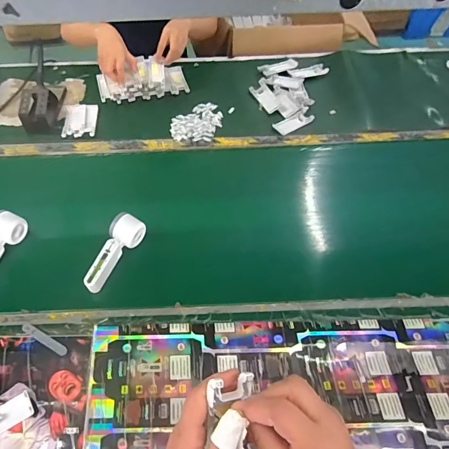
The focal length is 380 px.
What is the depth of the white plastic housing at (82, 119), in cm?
94.6
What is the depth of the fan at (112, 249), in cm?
73.8
